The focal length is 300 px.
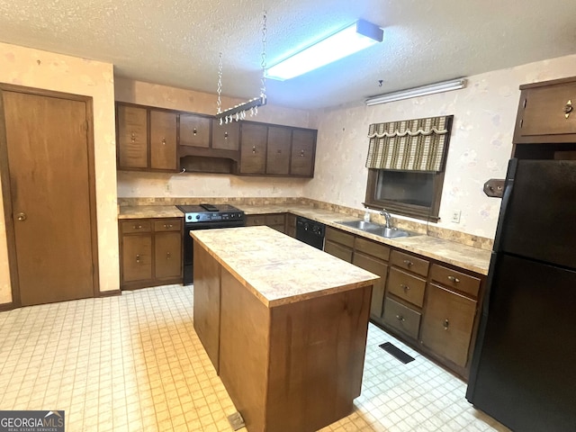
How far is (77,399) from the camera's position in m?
1.88

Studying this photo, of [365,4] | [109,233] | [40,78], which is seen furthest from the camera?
[109,233]

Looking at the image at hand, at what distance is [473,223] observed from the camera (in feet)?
8.75

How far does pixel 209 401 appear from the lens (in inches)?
75.4

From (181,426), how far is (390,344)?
1.85 meters

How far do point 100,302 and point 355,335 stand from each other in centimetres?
276

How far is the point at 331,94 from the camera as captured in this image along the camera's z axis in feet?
11.9

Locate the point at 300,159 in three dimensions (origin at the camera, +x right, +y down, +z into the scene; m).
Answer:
(0.19, -0.88, 4.62)

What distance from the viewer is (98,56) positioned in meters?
2.71

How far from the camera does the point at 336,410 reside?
5.94 feet

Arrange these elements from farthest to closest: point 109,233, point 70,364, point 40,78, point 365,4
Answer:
point 109,233 > point 40,78 > point 70,364 > point 365,4

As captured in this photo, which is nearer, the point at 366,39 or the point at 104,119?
the point at 366,39

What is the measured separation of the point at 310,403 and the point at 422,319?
1361 mm

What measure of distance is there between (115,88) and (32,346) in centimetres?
275

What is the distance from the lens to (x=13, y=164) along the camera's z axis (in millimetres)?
2703

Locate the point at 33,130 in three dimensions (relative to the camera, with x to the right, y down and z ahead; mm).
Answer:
(-2348, -794, 2729)

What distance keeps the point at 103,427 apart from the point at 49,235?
6.85 feet

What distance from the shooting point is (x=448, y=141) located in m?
2.87

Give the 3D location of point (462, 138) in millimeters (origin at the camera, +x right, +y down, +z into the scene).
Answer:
(1625, -726, 2756)

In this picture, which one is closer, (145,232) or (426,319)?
(426,319)

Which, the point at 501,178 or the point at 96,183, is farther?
the point at 96,183

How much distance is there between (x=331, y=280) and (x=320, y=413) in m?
0.82

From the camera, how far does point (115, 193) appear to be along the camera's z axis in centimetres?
314
